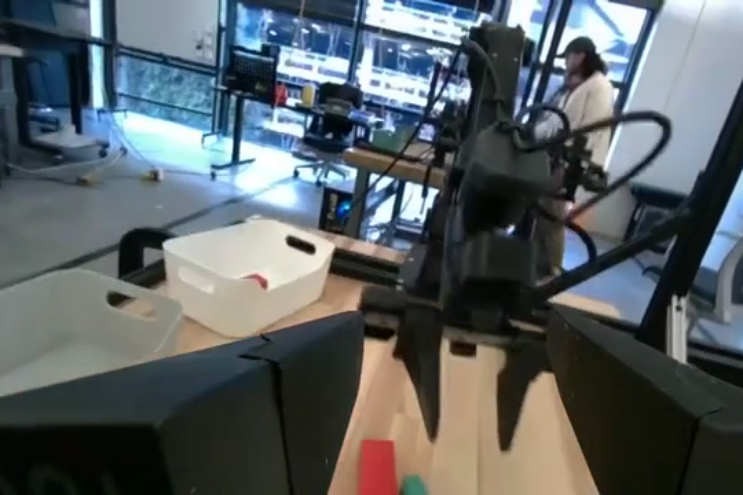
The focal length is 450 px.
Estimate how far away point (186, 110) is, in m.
4.407
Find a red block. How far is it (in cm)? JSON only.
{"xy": [377, 472], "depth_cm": 37.1}
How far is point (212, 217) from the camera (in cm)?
300.1
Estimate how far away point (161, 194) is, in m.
3.184
